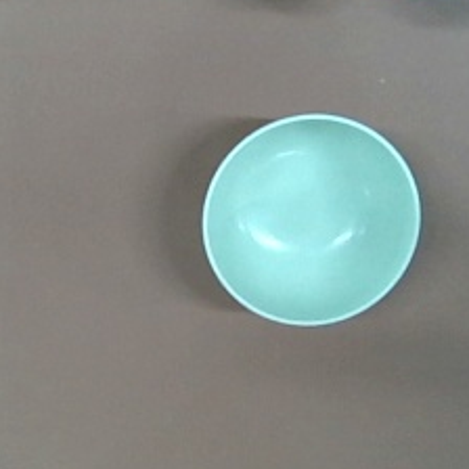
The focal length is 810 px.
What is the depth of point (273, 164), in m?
0.540
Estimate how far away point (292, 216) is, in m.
0.550
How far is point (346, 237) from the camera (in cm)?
54.4
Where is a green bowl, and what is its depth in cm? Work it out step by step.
Position in the image: (310, 216)
Endpoints: (204, 219), (419, 219)
Apparent size = 419 − 204 = 215 px
Physical size ≈ 13.4 cm
Depth = focal length × physical size / apparent size = 810 × 13.4 / 215 = 50.5 cm
